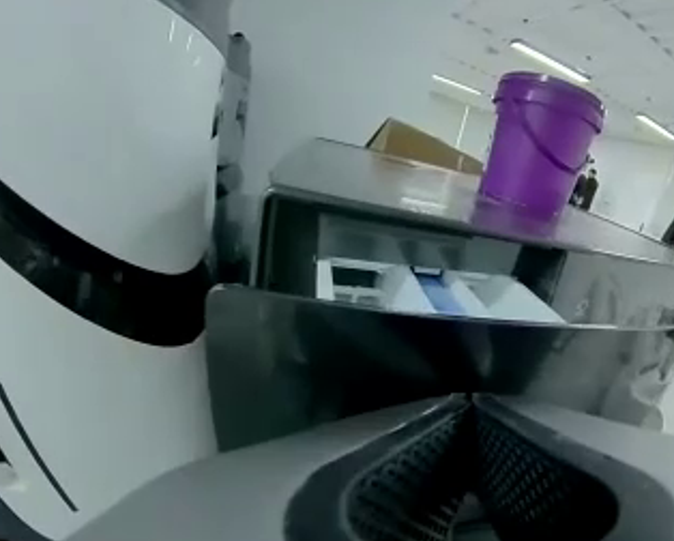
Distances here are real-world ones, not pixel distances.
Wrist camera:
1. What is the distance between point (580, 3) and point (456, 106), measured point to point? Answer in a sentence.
A string stretched from point (580, 3) to point (456, 106) would measure 4.7 m.
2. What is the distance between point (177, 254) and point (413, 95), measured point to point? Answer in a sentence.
A string stretched from point (177, 254) to point (413, 95) would measure 1.5 m.
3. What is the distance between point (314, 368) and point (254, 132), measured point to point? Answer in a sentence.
A string stretched from point (314, 368) to point (254, 132) would measure 1.5 m.
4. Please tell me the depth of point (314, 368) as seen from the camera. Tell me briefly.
The distance between the lens and point (314, 368) is 0.1 m.
